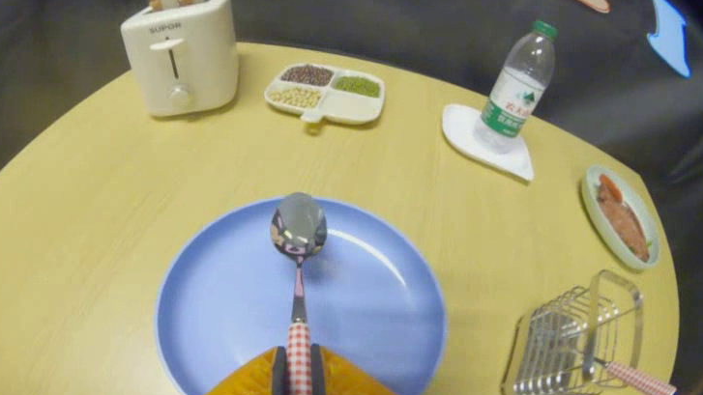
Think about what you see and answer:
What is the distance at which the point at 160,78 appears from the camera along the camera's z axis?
318mm

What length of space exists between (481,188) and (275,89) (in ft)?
1.039

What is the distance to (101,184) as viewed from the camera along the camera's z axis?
28.6 cm

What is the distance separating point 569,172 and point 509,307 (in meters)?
0.317

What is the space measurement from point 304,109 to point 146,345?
1.149ft

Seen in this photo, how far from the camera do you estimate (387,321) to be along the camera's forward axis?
0.229m

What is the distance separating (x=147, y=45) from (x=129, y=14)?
0.529m

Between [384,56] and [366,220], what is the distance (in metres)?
0.489

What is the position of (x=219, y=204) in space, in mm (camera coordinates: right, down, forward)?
(-129, 6, 293)

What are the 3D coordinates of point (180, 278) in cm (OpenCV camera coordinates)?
(-12.9, 7.0, 20.9)

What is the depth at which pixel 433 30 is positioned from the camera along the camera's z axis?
0.517 metres

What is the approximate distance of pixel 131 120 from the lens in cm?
37.2

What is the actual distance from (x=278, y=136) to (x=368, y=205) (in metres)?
0.151

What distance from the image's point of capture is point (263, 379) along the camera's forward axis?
101mm

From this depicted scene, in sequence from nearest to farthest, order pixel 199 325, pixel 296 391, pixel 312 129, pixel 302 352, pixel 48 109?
pixel 296 391 < pixel 302 352 < pixel 199 325 < pixel 312 129 < pixel 48 109

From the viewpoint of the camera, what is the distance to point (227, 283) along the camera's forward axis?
0.746ft

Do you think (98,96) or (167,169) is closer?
(167,169)

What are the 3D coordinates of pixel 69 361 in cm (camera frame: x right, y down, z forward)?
(-23.6, 15.8, 15.0)

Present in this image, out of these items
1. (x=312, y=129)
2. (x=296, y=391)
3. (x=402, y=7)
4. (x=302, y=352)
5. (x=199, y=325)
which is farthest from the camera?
(x=402, y=7)

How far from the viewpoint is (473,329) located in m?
0.244

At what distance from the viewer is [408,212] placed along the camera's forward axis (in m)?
0.323

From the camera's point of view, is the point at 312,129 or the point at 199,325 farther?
the point at 312,129

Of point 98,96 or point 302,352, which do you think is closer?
point 302,352
